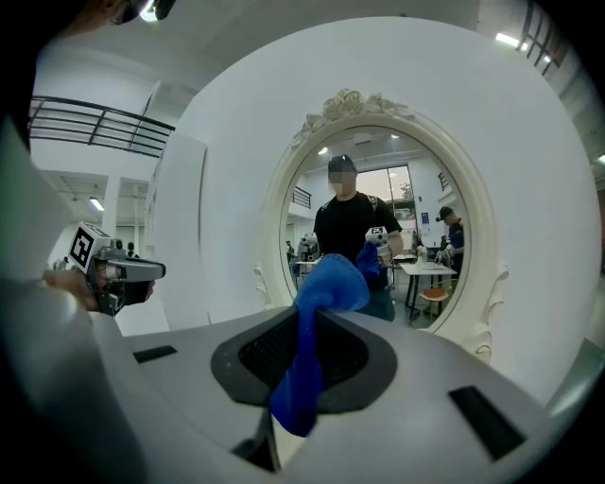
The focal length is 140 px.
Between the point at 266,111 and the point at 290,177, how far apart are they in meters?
0.356

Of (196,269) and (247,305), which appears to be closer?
(247,305)

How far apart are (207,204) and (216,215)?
0.452ft

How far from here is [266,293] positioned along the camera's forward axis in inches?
15.89

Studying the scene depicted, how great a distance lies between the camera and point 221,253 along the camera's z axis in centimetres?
59.2

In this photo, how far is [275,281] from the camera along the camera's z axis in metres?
0.379

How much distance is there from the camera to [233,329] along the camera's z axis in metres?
0.063

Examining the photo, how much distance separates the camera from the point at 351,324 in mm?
76

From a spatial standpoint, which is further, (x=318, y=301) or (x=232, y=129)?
(x=232, y=129)

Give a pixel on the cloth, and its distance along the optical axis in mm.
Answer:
[304,352], 98 mm

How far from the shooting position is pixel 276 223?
0.396 m

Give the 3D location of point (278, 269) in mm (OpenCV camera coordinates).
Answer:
(-76, 87, 392)

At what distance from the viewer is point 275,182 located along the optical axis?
1.225 feet

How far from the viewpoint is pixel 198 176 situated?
28.34 inches

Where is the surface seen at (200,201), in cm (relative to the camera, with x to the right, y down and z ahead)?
(-62.8, -22.4, 73.4)

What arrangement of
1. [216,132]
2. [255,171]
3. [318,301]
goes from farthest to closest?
1. [216,132]
2. [255,171]
3. [318,301]

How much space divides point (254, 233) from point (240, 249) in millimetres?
104

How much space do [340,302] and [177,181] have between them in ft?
3.205
